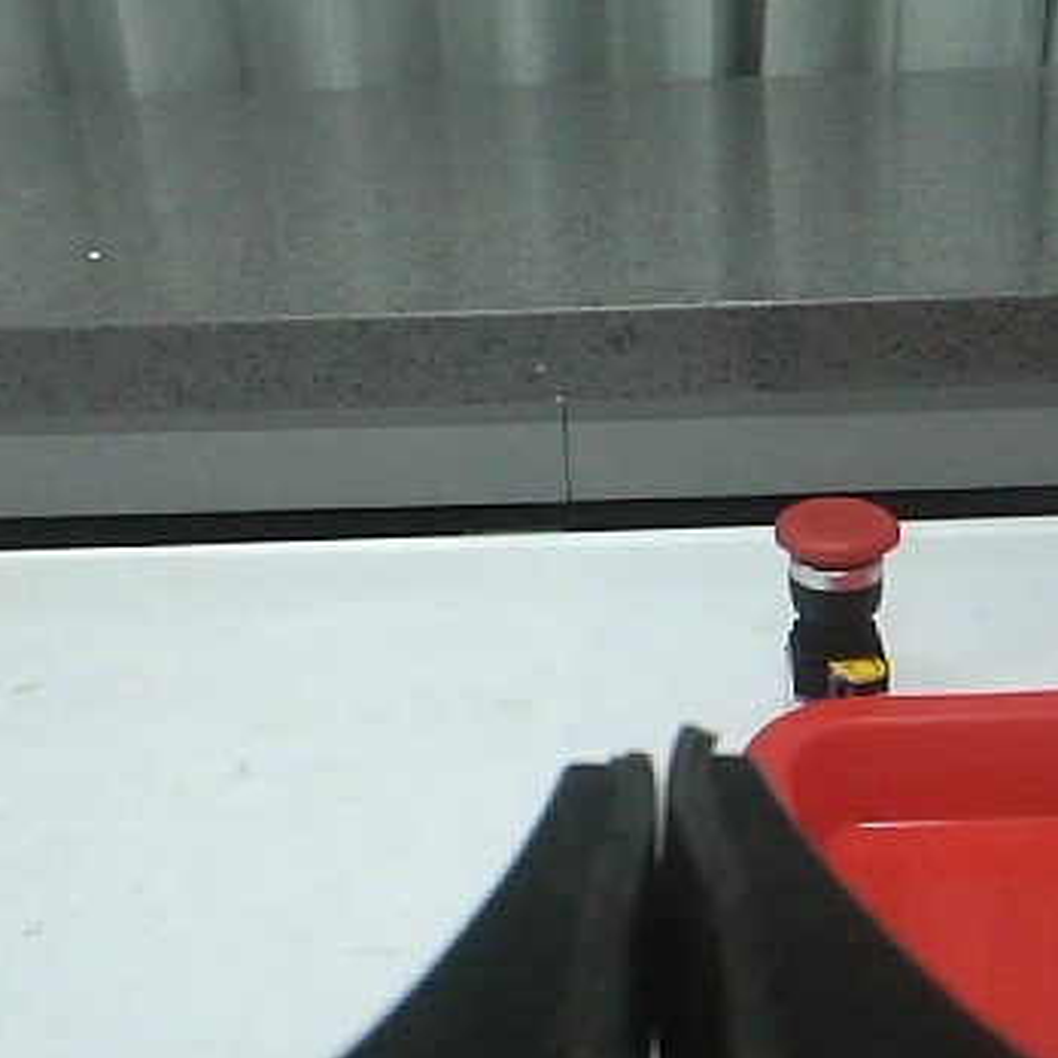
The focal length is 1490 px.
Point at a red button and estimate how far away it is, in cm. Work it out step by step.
Position in the image: (831, 533)
Endpoints: (776, 533), (898, 533)
Span in the image = 898 - 776 = 122 px
Physical span ≈ 3.7 cm
Depth = focal length · physical span / span in the image = 1490 · 3.7 / 122 = 45.2 cm
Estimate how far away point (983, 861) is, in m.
0.419
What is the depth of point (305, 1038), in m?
0.373
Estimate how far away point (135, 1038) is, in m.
0.377
